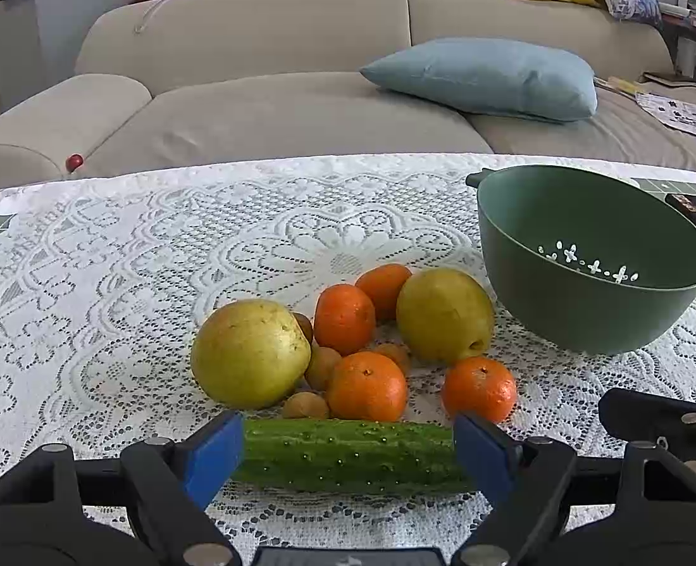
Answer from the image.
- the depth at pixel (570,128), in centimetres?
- About 78.2 centimetres.
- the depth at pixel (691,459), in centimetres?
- About 9.4 centimetres.
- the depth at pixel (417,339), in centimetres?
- About 28.8 centimetres.
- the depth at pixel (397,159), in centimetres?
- About 62.4 centimetres.
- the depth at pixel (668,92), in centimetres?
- About 110.5 centimetres.
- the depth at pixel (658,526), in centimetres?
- About 5.6 centimetres.
